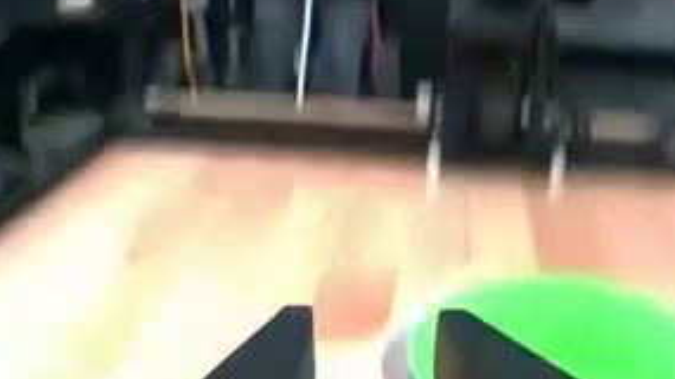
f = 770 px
### Which object lies further away from the lens, the spot at pixel (493,8) or the table at (223,283)?
The spot at pixel (493,8)

### Would you say the spot at pixel (150,183) sits under 32 centimetres away from the camera?
No

### For this photo, is the spot at pixel (631,264) or the spot at pixel (271,356) closer to the camera?
The spot at pixel (271,356)

### Estimate how far from the lens the spot at pixel (472,320) is.
10.0 centimetres

### Is the spot at pixel (230,368) or is the spot at pixel (588,20) the farther one from the camera?
The spot at pixel (588,20)

### I'd like to know the distance between the spot at pixel (493,8) and the table at (223,283).
31.5 centimetres

